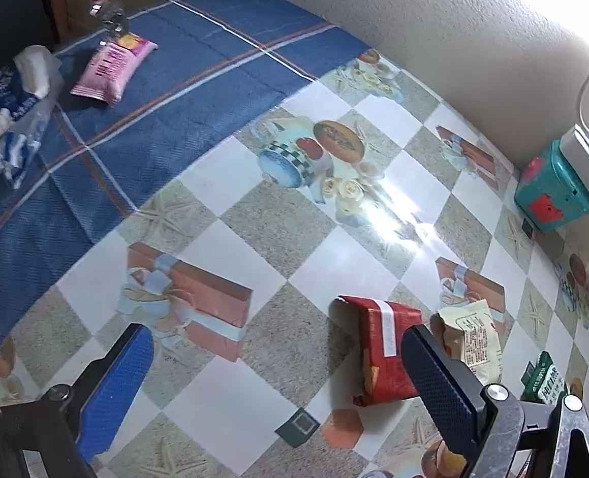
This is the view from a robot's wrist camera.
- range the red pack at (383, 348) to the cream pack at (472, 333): 0.090 m
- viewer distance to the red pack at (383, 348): 0.185 m
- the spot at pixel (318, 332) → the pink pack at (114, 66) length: 0.290 m
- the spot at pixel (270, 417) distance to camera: 0.175 m
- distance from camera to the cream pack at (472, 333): 0.211 m
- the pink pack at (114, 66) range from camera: 0.222 m
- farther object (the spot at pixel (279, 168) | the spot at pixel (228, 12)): The spot at pixel (228, 12)
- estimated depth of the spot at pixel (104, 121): 0.230 m
